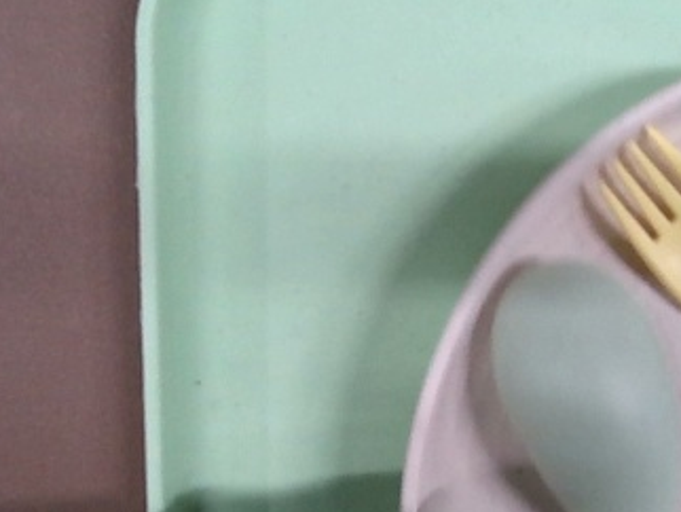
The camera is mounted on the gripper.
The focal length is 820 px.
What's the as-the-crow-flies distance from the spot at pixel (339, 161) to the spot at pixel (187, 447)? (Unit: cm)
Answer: 7 centimetres
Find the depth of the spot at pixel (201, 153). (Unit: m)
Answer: 0.17 metres
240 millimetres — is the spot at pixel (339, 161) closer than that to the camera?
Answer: yes
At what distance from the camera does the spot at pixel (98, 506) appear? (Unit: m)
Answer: 0.18 metres
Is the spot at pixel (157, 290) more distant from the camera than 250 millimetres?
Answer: no
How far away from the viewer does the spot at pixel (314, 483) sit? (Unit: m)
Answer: 0.18 metres
